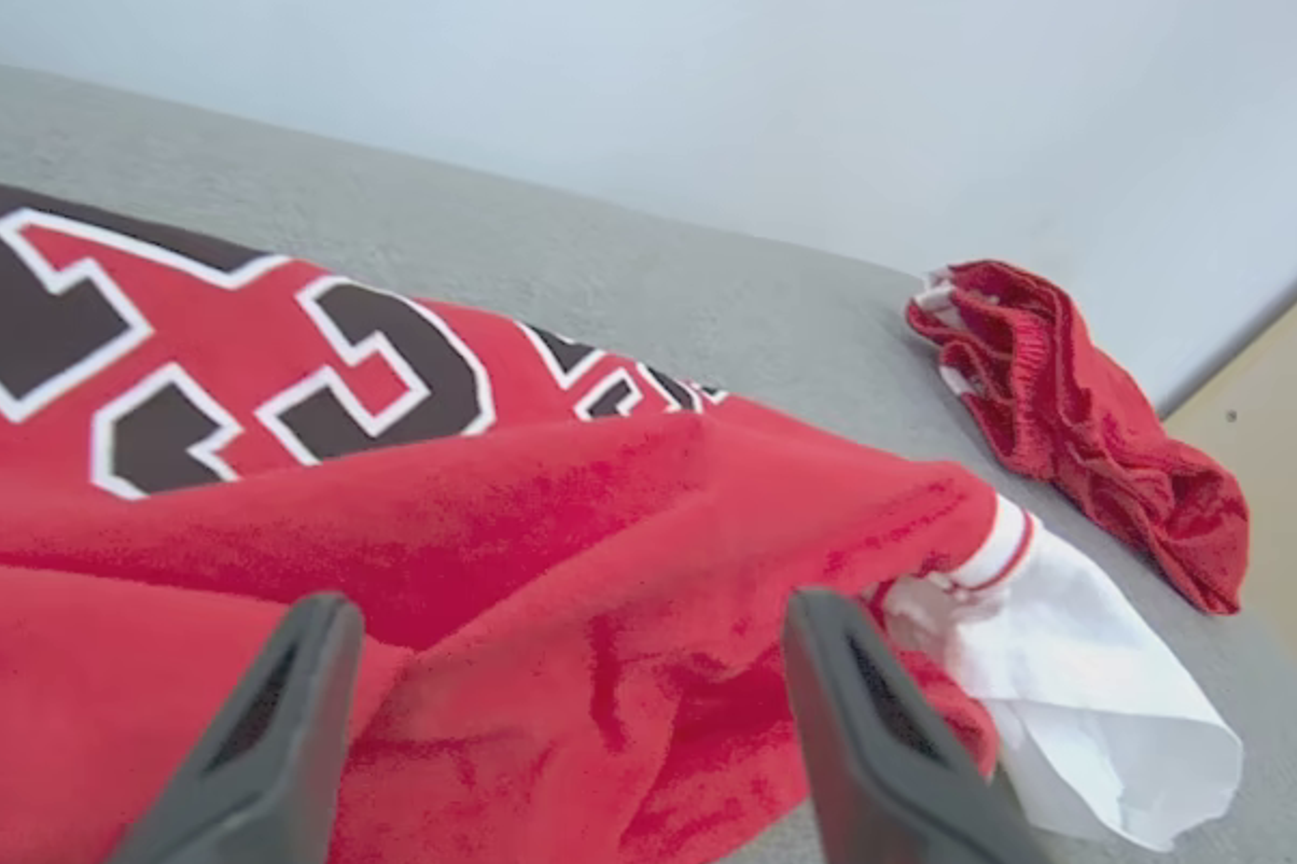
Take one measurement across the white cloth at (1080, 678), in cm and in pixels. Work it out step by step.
Actual size ≈ 4.9 cm
Opposite edges: (1001, 739), (1149, 627)
Size in pixels = √((1149 - 1001)² + (739 - 627)²) = 186 px
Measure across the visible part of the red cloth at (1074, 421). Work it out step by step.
Actual size ≈ 19.7 cm
Opposite edges: (947, 282), (1237, 600)
Size in pixels = √((1237 - 947)² + (600 - 282)²) = 430 px
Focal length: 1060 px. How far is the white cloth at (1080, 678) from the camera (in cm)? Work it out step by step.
Distance from the camera = focal length × actual size / size in pixels = 1060 × 4.9 / 186 = 27.9 cm
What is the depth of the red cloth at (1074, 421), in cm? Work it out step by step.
Distance from the camera = focal length × actual size / size in pixels = 1060 × 19.7 / 430 = 48.6 cm
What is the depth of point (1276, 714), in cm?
45.4
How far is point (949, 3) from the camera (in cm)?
71.2
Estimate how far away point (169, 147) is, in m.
0.344
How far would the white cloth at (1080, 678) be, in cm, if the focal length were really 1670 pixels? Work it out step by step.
Distance from the camera = focal length × actual size / size in pixels = 1670 × 4.9 / 186 = 44.0 cm
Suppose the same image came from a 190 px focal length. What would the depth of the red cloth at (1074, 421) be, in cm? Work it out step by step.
Distance from the camera = focal length × actual size / size in pixels = 190 × 19.7 / 430 = 8.7 cm
